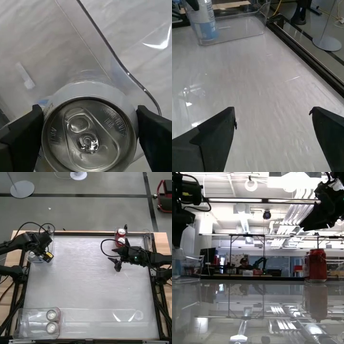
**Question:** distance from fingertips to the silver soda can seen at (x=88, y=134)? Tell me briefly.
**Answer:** Around 16 mm, I'd say.

